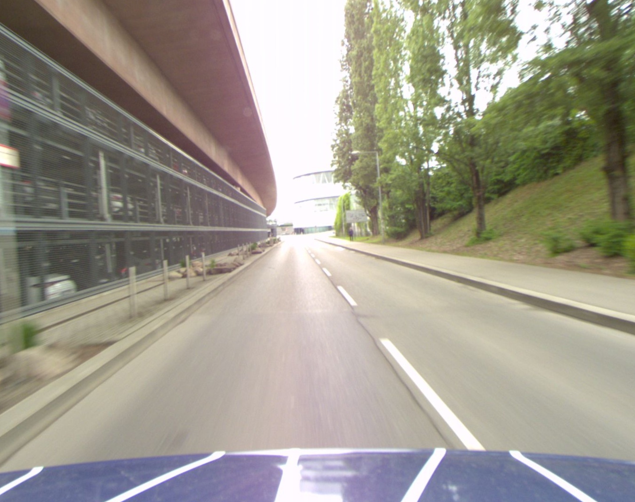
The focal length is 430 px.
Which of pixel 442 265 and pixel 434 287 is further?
pixel 442 265

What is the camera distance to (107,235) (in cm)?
1233

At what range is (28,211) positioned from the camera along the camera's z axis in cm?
887

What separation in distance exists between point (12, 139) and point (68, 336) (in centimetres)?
432

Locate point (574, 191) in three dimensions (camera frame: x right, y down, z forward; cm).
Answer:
(1223, -285, 2109)

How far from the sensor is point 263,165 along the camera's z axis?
54604 mm

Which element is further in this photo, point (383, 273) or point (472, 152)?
point (472, 152)

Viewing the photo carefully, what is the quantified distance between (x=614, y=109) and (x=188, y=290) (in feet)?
44.0

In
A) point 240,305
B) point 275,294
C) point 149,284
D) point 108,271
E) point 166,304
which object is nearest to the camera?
point 166,304

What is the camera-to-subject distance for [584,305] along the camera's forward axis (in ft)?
25.0

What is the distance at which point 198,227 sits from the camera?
23916mm

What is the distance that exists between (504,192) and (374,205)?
22324 mm

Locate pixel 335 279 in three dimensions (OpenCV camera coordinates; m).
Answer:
(0.55, 0.93, 14.57)

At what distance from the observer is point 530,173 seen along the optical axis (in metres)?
27.9

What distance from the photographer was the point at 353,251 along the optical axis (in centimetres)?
3087

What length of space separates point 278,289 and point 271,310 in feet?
10.4

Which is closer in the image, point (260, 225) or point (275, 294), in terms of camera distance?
point (275, 294)

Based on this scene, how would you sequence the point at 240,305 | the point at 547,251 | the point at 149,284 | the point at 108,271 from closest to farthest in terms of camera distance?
the point at 240,305, the point at 108,271, the point at 149,284, the point at 547,251

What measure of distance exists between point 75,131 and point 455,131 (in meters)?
17.9

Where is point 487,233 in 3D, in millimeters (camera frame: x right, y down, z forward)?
(8632, -897, 22495)

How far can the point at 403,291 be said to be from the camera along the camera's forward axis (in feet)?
36.6

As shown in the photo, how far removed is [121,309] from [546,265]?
12.8 m

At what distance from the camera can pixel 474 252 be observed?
21231 mm
